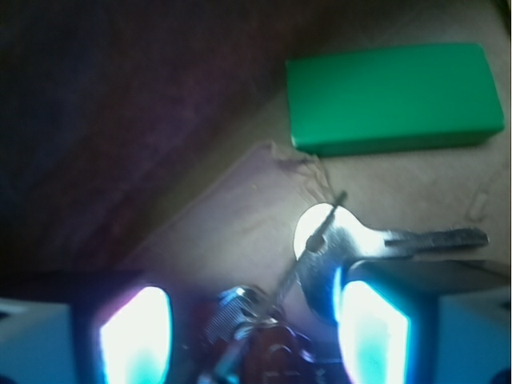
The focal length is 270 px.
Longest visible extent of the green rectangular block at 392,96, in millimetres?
60 millimetres.
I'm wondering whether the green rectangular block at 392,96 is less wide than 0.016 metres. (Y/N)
N.
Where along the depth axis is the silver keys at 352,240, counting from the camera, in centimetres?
7.6 centimetres.
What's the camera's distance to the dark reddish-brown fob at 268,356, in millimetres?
72 millimetres.
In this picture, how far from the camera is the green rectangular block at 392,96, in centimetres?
7.3 centimetres.
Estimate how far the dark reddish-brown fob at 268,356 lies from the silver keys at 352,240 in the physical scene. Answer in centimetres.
4.1 centimetres.
